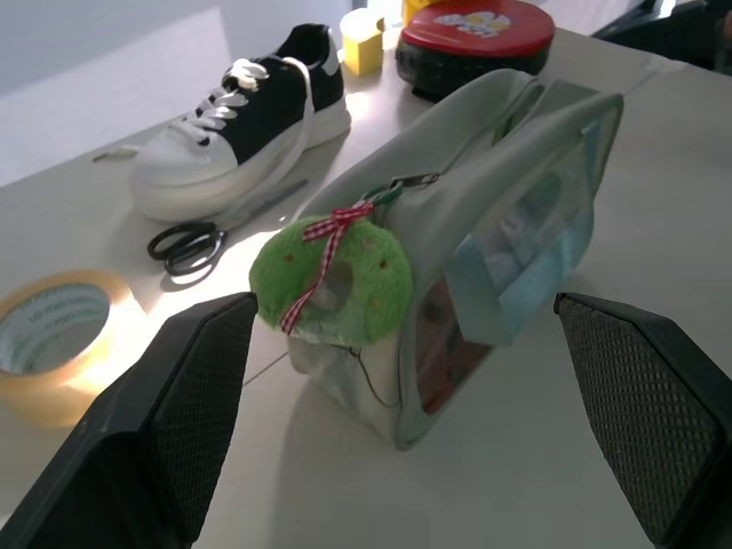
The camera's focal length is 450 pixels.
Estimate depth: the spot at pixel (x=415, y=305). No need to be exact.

194 mm

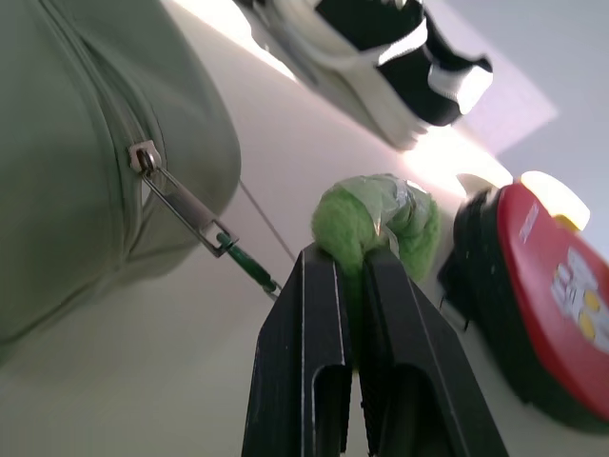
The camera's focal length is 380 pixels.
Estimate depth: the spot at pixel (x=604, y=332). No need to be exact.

333 mm

